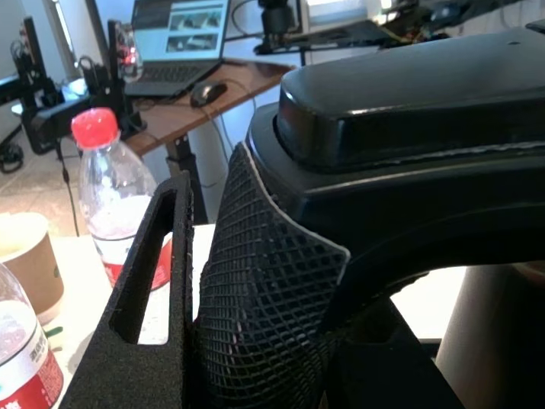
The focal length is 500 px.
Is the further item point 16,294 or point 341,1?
point 341,1

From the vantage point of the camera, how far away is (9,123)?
124.96 inches

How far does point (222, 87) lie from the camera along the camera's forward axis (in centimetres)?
114.9

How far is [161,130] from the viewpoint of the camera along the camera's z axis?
1023 mm

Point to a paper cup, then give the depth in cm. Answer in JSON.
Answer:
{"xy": [19, 256], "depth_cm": 41.7}

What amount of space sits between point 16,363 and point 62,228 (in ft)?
7.034

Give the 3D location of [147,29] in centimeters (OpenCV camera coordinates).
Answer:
(-36.7, -51.1, 140.7)

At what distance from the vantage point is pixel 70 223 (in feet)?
7.477

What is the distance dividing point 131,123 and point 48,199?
5.680 ft

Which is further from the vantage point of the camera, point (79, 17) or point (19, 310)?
point (79, 17)

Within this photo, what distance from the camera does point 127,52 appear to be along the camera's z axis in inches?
36.08

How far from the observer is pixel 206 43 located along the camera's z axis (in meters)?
1.333

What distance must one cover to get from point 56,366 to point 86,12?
4.879ft

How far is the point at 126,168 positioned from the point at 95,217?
1.76 inches

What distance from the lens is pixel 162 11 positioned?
54.95 inches

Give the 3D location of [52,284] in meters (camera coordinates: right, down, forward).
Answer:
(-0.219, 0.080, 0.462)

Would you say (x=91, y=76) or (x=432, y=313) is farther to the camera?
(x=91, y=76)

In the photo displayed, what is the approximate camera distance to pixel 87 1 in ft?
4.929
